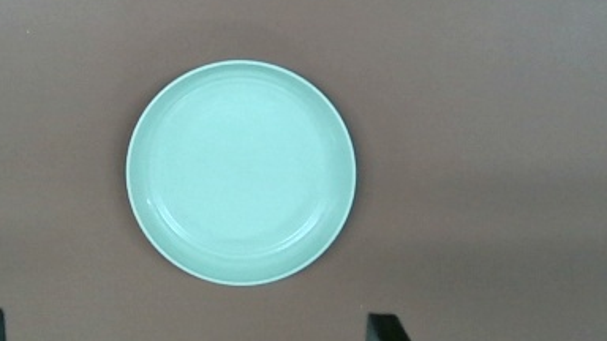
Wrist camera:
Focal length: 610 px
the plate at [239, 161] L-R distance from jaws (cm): right 2.1
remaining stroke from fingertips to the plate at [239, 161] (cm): 37.9
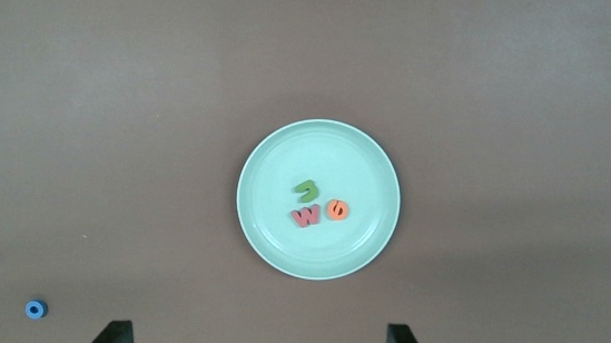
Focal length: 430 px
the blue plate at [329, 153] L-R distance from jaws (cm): right 6.1
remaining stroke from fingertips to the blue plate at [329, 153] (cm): 37.5
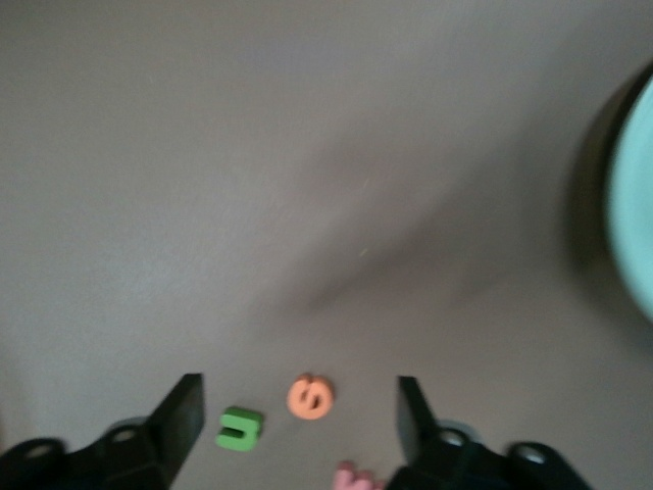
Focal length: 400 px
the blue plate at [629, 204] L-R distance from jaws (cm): right 17.0
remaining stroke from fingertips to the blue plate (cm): 5.0
